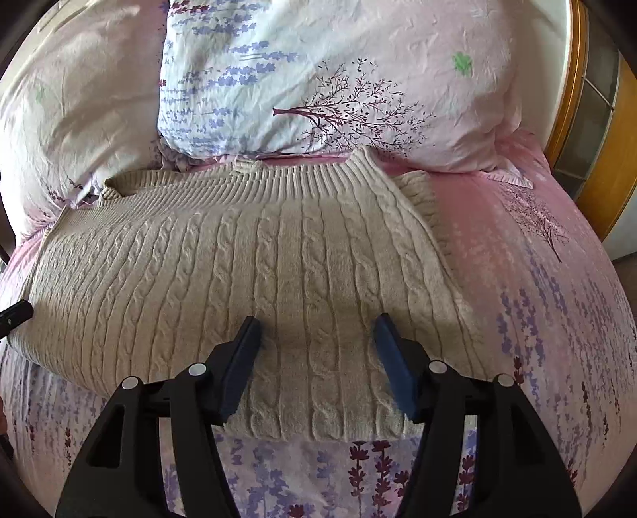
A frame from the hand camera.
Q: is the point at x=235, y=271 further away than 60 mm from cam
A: yes
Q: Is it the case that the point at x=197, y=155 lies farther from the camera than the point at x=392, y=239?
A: yes
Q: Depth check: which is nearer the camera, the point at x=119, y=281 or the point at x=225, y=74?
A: the point at x=119, y=281
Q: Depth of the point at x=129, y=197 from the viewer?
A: 220 mm
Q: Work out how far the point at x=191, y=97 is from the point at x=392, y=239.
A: 220 mm
